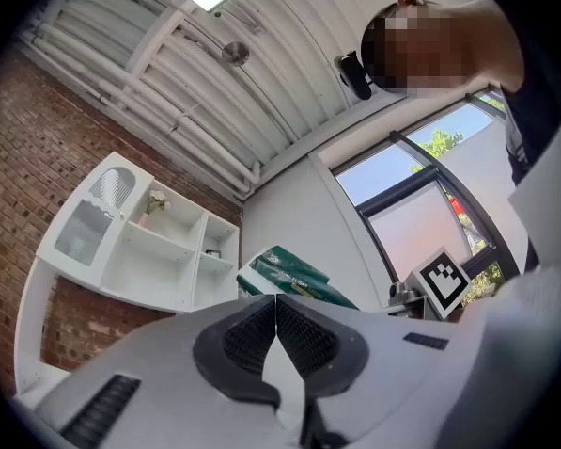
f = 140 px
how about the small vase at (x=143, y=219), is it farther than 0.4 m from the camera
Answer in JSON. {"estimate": true}
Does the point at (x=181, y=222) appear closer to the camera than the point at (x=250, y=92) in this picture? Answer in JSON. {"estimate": true}
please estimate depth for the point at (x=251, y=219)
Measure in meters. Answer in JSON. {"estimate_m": 1.753}
